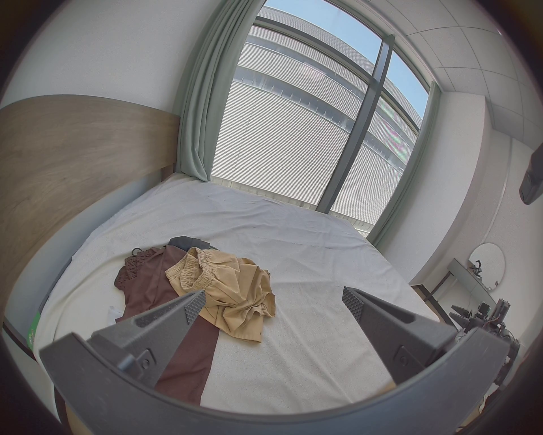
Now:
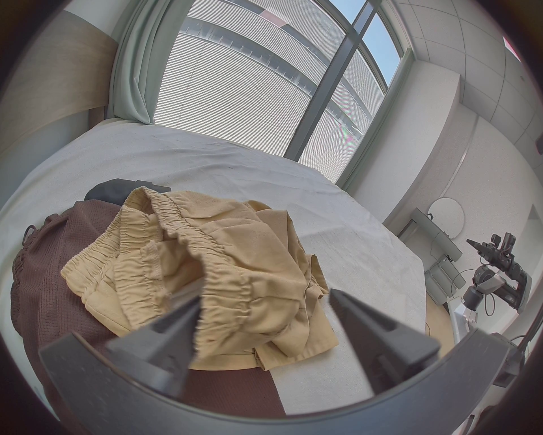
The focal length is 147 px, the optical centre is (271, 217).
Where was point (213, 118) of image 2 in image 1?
[255, 178]
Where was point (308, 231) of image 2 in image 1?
[288, 280]
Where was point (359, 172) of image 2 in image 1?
[395, 221]
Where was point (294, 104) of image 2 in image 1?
[324, 162]
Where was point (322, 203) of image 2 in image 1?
[323, 258]
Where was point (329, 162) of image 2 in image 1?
[362, 212]
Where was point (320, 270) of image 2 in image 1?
[274, 303]
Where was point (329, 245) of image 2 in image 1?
[303, 292]
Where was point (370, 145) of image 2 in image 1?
[405, 192]
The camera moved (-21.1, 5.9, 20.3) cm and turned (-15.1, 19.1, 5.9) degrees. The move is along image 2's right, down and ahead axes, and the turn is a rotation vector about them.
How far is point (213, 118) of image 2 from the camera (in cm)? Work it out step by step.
In image 1: (255, 178)
Lens distortion: too large to triangulate
Depth: about 93.0 cm
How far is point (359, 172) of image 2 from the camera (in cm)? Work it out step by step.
In image 1: (395, 221)
Lens distortion: too large to triangulate
Depth: about 191.0 cm
